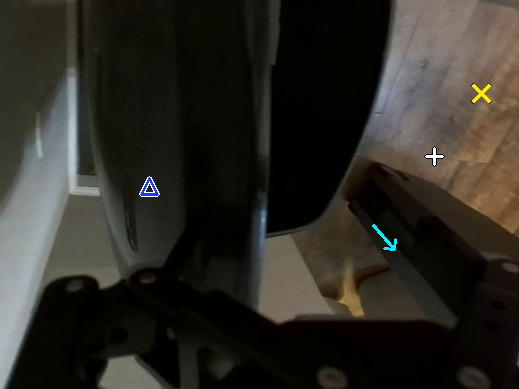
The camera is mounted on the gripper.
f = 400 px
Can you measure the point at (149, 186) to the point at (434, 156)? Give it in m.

1.3

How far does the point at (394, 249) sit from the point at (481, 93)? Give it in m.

0.6

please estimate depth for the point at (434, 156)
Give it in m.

1.3

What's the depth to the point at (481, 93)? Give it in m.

1.2

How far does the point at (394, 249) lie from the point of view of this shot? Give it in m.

1.0

